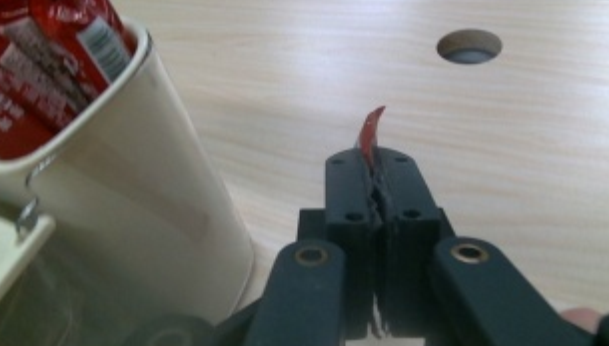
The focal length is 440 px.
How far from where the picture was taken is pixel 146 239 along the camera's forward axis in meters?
0.163

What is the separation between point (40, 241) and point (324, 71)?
0.892 feet

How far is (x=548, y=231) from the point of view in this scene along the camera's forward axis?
216 mm

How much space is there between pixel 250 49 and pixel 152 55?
26.6 centimetres

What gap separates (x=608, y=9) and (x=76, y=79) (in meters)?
0.379

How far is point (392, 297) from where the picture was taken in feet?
0.271

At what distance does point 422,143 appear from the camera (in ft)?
0.905

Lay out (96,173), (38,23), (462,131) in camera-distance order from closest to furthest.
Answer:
(96,173) < (38,23) < (462,131)

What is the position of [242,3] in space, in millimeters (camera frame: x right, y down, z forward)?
(-67, -188, 478)

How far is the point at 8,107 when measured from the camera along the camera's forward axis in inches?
5.62

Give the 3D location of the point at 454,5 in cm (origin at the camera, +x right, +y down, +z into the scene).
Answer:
(13.6, -15.2, 38.1)

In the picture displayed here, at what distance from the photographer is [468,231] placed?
0.743ft

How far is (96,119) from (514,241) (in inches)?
7.72

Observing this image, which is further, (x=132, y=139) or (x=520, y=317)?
(x=132, y=139)

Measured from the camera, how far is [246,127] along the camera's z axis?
0.328 metres

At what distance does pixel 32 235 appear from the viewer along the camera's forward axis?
117 millimetres

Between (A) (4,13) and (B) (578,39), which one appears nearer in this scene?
(A) (4,13)

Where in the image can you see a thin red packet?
[368,133]
